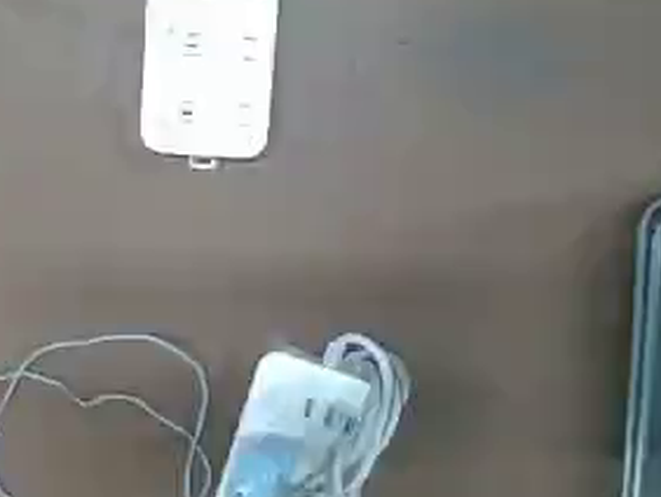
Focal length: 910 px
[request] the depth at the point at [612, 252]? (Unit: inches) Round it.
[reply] 25 inches
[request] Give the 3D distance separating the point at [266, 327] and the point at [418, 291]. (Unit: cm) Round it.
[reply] 11 centimetres
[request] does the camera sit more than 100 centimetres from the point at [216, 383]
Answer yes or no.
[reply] no
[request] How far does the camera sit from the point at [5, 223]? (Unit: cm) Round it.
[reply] 59 centimetres
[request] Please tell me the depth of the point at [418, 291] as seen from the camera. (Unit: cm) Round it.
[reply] 62 centimetres
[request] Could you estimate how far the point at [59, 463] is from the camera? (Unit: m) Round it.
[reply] 0.62 metres
